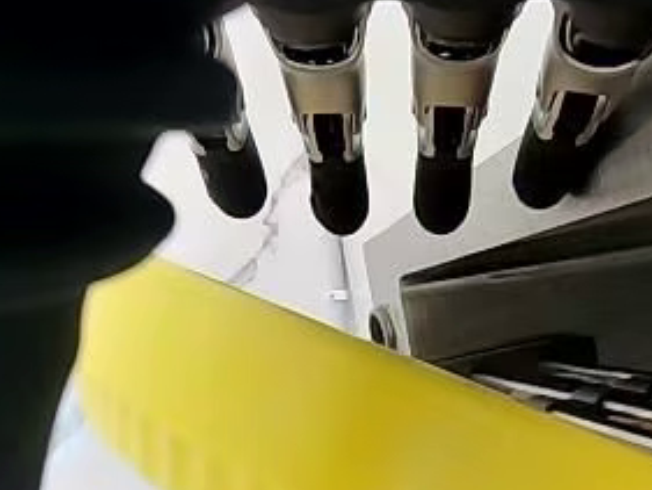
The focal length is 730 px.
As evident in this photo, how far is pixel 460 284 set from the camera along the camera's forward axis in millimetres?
276

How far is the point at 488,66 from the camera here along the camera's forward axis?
129 millimetres

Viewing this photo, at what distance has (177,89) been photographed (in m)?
0.062

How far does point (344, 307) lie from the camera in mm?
475

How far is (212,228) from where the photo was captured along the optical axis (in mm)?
471

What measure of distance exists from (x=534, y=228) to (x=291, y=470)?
8.7cm

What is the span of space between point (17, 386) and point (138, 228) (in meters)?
0.015

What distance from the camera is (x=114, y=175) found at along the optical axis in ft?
0.191

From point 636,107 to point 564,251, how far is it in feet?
0.320

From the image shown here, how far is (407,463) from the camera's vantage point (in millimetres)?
112

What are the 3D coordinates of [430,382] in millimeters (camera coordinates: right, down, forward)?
(17, 23, 119)

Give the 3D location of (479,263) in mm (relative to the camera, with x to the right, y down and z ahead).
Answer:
(53, 6, 249)

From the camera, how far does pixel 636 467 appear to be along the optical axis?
0.359 ft

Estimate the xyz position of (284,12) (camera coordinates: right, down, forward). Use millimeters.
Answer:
(-5, -29, 98)

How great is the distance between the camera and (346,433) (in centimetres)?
11.6

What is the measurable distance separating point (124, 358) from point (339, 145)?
0.199 feet

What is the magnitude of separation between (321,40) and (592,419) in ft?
0.428

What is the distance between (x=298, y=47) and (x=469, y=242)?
0.111m
